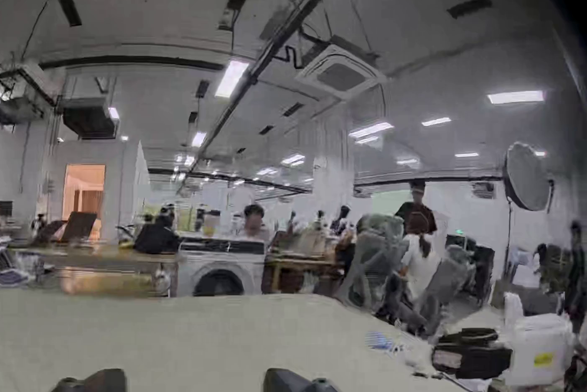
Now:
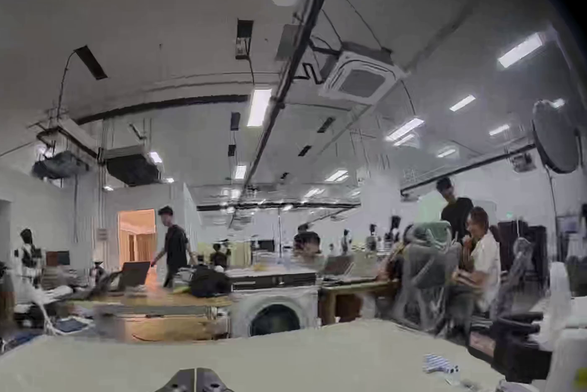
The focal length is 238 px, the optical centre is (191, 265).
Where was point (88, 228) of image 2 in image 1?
[34, 179]
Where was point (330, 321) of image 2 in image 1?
[272, 291]
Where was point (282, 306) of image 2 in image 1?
[228, 271]
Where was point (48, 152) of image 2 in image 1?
[5, 95]
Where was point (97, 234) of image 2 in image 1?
[43, 186]
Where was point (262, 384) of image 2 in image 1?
[211, 343]
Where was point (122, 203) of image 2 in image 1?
[73, 156]
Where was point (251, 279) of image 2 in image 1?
[200, 241]
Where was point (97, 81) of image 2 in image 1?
[71, 27]
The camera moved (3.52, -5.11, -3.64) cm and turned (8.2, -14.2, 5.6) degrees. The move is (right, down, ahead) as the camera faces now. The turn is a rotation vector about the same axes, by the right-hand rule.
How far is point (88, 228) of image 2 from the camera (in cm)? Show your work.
In image 1: (34, 179)
Lens distortion: too large to triangulate
Estimated depth ≈ 597.0 cm
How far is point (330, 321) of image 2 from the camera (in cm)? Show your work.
In image 1: (272, 291)
Lens distortion: too large to triangulate
Estimated depth ≈ 146.7 cm
